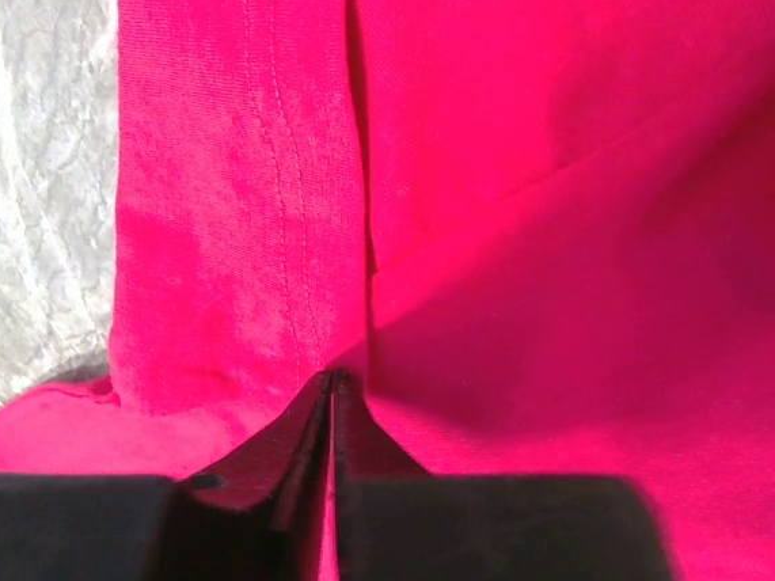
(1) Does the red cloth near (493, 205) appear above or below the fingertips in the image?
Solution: Above
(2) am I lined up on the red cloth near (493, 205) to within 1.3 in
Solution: Nope
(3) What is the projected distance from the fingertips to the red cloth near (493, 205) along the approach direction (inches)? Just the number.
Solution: 0.3
